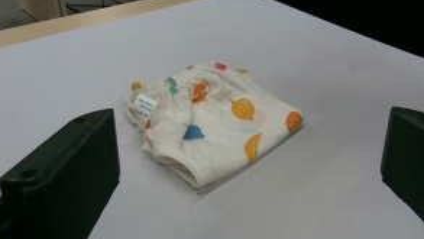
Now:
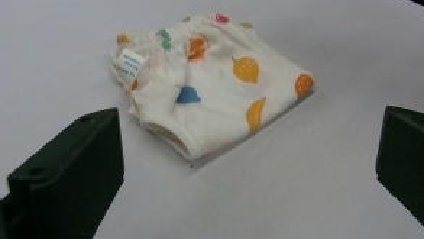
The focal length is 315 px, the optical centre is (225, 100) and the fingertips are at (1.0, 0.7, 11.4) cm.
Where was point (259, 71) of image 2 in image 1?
[255, 110]
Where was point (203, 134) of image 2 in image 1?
[208, 165]
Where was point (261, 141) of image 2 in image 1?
[258, 170]
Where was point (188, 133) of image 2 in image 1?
[195, 164]
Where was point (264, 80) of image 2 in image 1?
[259, 118]
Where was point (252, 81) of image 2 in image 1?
[249, 119]
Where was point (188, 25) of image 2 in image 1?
[192, 72]
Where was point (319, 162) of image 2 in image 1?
[310, 188]
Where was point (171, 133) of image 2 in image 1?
[180, 165]
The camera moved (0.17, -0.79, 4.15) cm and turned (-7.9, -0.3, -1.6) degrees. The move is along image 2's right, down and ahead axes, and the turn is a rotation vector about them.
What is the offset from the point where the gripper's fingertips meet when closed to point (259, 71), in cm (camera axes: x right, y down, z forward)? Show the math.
Match in image 1: (255, 110)
Lens distortion: small
Corrected for the turn = (255, 110) rotated by (7.9, 0.3, 1.6) degrees = (257, 67)
Disparity in y = 67 - 71 = -4 px, too small to triangulate
Depth ≈ 30.3 cm
Right of the camera = (x - centre x) × depth / focal length = (259 - 225) × 30.3 / 315 = 3.3 cm
Down from the camera = (y - centre y) × depth / focal length = (71 - 100) × 30.3 / 315 = -2.8 cm
Offset = (right, down, depth) - fingertips = (3.3, -2.8, 30.3) - (1.0, 0.7, 11.4) = (2.3, -3.5, 18.9) cm
Between the fingers? no
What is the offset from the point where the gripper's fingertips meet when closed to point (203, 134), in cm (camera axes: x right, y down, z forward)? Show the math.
Match in image 1: (208, 165)
Lens distortion: small
Corrected for the turn = (208, 165) rotated by (7.9, 0.3, 1.6) degrees = (209, 120)
Disparity in y = 120 - 134 = -14 px
Pixels from centre = 120 - 100 = 20 px
Depth = (focal length × move down - pixels from centre × move ahead) / disparity = (315 × (-0.79) - 20 × 4.15) / (-14) = (-248.85 - 83) / (-14) = -331.85 / (-14) = 23.7 cm
Right of the camera = (x - centre x) × depth / focal length = (203 - 225) × 23.7 / 315 = -1.7 cm
Down from the camera = (y - centre y) × depth / focal length = (134 - 100) × 23.7 / 315 = 2.6 cm
Offset = (right, down, depth) - fingertips = (-1.7, 2.6, 23.7) - (1.0, 0.7, 11.4) = (-2.7, 1.9, 12.3) cm
Between the fingers? no
